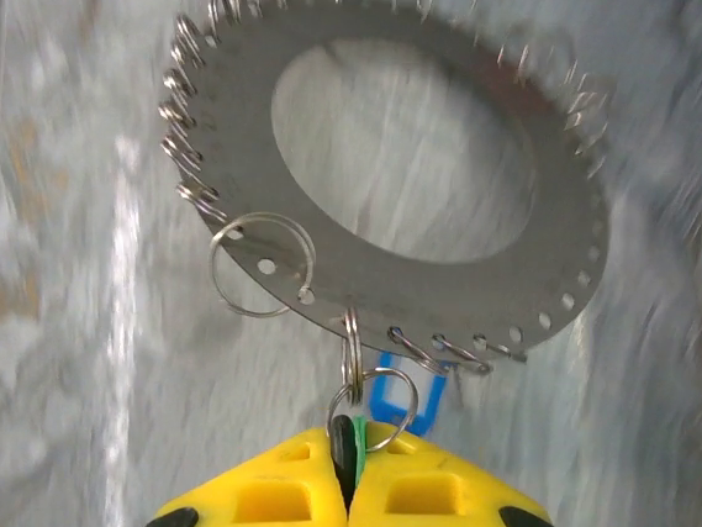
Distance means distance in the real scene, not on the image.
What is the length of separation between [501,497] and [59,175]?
0.172 meters

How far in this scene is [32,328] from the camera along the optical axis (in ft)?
0.522

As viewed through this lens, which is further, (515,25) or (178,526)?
(515,25)

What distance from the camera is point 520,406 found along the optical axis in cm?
17.0

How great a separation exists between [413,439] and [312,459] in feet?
0.060

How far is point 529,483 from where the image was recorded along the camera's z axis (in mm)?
167

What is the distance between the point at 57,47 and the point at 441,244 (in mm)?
157

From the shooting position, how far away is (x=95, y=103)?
172 mm

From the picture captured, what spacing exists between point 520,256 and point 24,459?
0.584ft

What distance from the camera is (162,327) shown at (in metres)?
0.163

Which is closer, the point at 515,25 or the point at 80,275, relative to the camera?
the point at 80,275

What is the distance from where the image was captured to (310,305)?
0.426ft

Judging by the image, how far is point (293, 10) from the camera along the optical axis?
0.178m

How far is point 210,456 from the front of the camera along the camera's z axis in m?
0.158

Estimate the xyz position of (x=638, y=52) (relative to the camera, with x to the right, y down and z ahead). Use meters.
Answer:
(0.115, -0.084, 0.195)

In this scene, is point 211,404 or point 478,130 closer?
point 211,404

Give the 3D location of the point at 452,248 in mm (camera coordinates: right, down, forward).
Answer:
(37, -5, 176)
